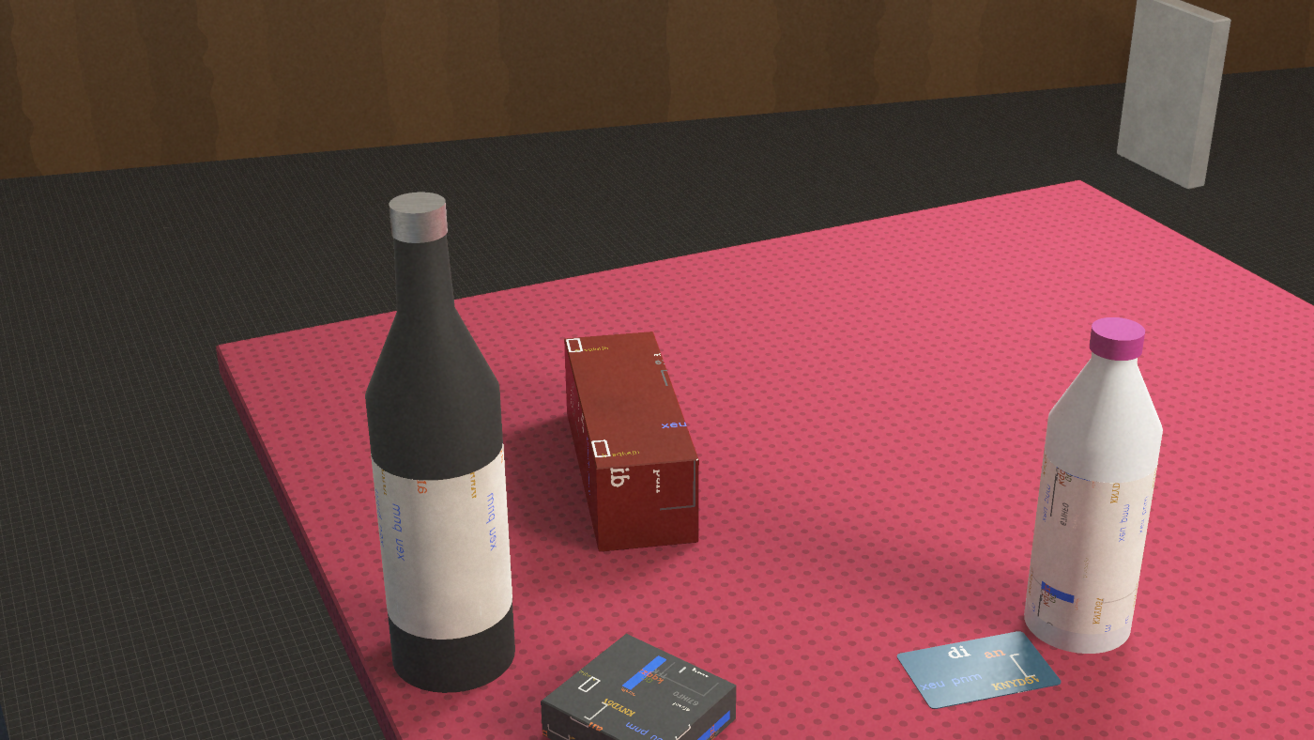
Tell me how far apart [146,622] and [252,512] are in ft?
1.059

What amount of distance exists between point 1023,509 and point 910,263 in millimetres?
422

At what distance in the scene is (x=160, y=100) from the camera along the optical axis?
4.175 m

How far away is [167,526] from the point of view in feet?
9.026

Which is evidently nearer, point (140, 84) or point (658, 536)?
point (658, 536)

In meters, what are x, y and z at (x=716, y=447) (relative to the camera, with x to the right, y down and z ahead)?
(0.045, 0.058, 1.232)

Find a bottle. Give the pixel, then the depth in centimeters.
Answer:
(1094, 498), 95.7 centimeters

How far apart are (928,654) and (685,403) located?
0.352 meters

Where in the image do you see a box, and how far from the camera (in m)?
[638,698], 0.934 m

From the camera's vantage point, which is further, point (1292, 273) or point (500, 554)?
point (1292, 273)

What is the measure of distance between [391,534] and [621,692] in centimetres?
16.0

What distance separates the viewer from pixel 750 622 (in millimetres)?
1040

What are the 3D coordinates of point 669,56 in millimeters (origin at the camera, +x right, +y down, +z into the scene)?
(34, -852, 4437)

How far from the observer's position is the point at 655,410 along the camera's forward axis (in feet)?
3.759

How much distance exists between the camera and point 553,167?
422.0cm

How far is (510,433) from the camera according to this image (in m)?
1.253

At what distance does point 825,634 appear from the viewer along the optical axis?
3.373 ft

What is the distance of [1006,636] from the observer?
1.024 m

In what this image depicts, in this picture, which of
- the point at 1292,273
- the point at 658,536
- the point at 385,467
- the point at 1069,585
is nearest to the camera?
the point at 385,467
